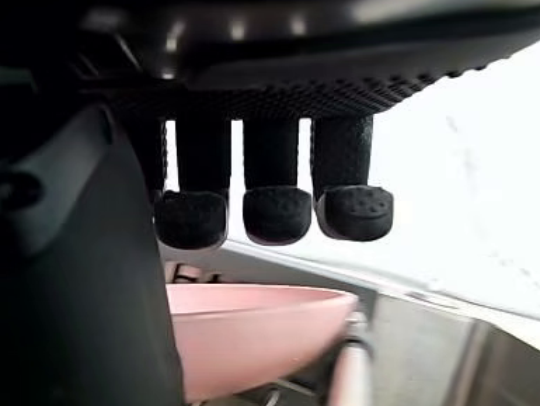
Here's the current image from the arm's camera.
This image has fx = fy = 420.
What's the range from the camera to pixel (352, 403)? [mm] Return JSON.
Answer: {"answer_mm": 103}
What's the distance to pixel (480, 186) from the camera position? [mm] Return JSON.
Answer: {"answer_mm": 398}
How far is pixel (289, 181) from me, looking through this camera? [mm] Return JSON.
Answer: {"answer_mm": 131}
For the log: distance between pixel (536, 353) and pixel (352, 403)? [mm] Return JSON.
Answer: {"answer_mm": 130}
What is the distance between the camera and pixel (139, 218)? [mm] Return JSON.
Answer: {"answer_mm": 61}
